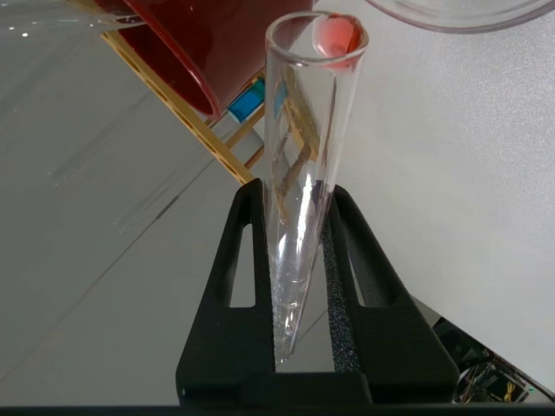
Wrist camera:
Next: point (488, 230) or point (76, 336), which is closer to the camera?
Point (488, 230) sits closer.
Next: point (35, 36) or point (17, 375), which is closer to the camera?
Point (35, 36) sits closer.
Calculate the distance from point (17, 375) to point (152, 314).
That's roughly 8.2 inches.
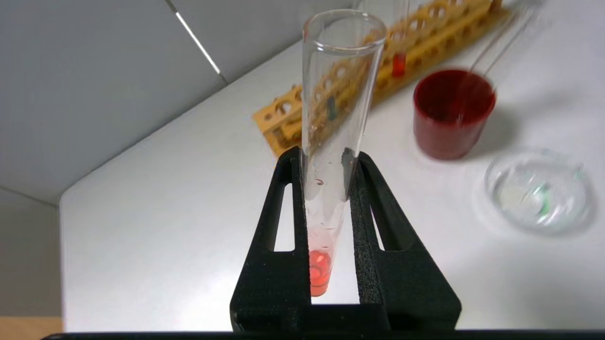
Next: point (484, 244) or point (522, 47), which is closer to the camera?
Point (484, 244) sits closer.
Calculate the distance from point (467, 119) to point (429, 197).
That's roughly 4.3 inches.
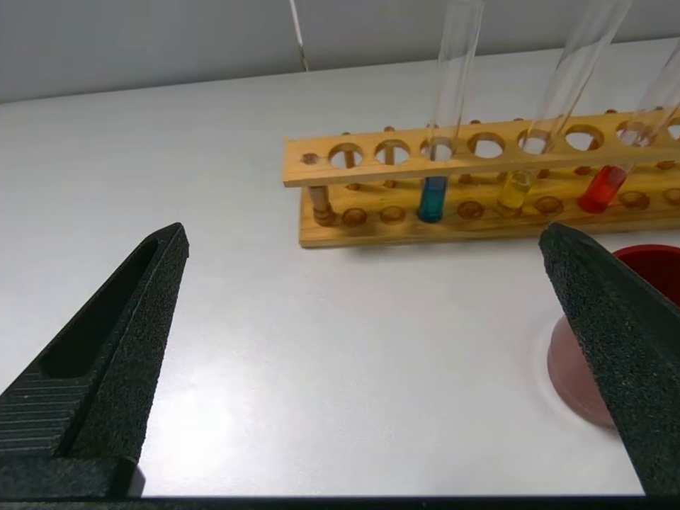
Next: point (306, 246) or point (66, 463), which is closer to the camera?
Point (66, 463) sits closer.
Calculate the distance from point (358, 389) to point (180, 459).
That's roughly 5.0 inches.
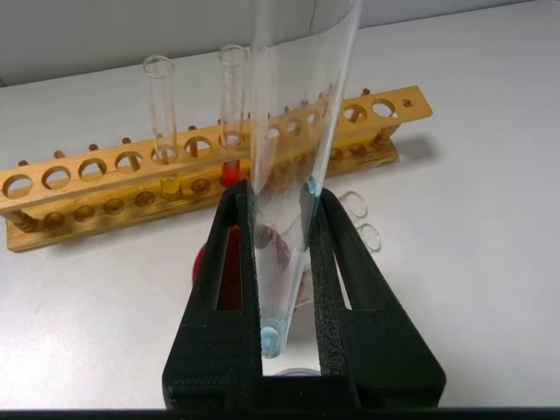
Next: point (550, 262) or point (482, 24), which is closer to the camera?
Point (550, 262) sits closer.
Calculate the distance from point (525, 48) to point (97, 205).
That's roughly 24.3 inches.
